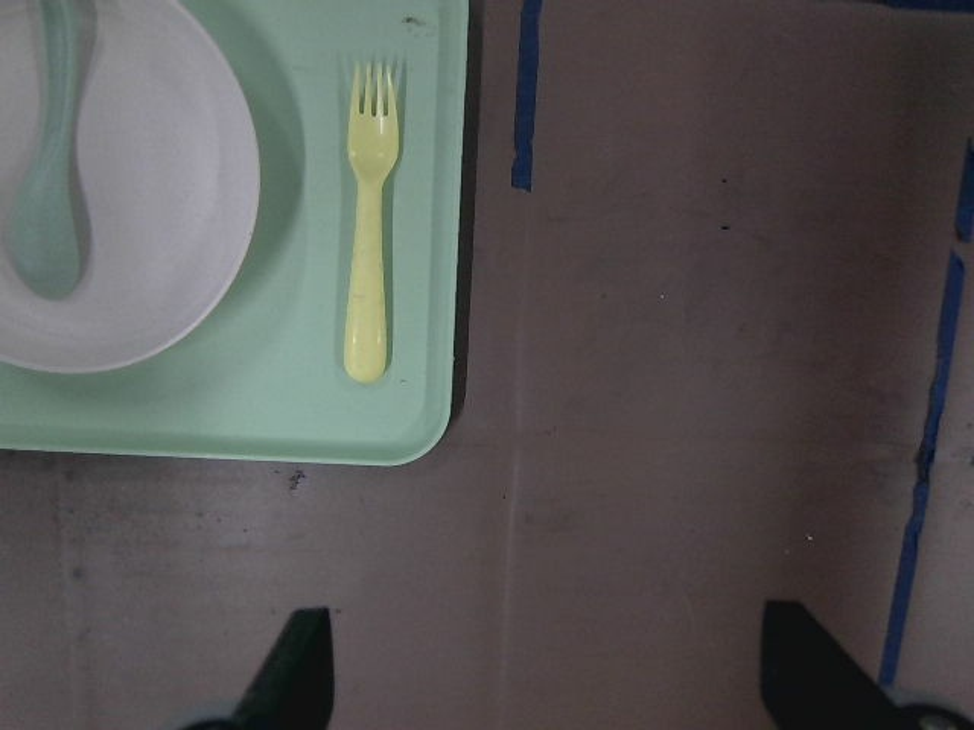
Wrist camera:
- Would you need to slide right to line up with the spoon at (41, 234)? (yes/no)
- No.
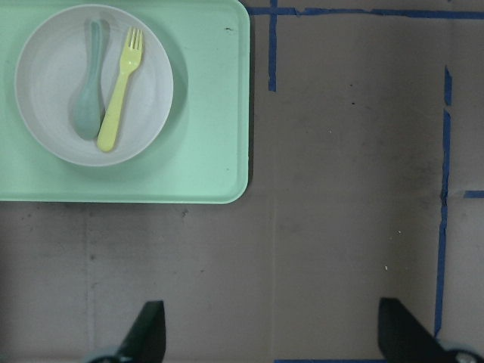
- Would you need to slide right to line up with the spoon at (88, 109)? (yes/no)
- No.
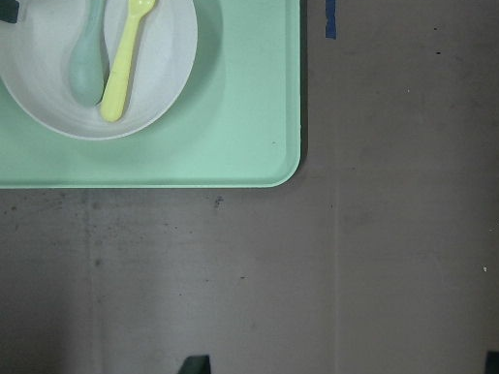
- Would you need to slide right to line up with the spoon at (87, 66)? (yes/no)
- No.
